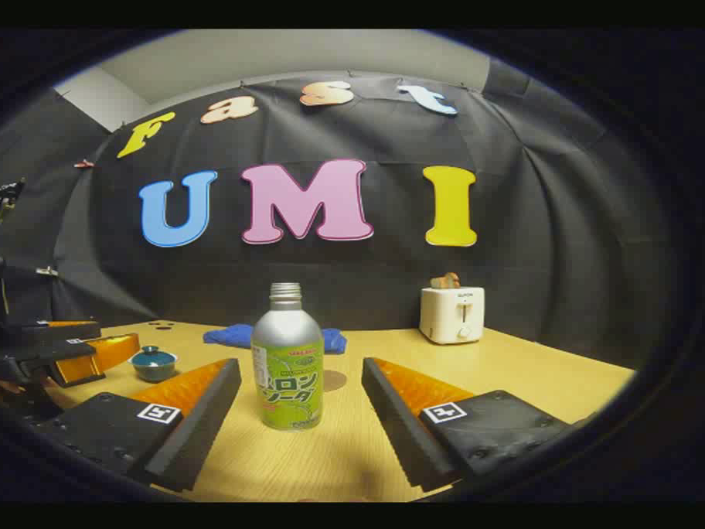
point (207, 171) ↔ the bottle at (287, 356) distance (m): 0.695
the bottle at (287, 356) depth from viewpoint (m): 0.168
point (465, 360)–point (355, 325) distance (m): 0.368
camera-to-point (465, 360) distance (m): 0.380
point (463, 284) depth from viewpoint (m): 0.681
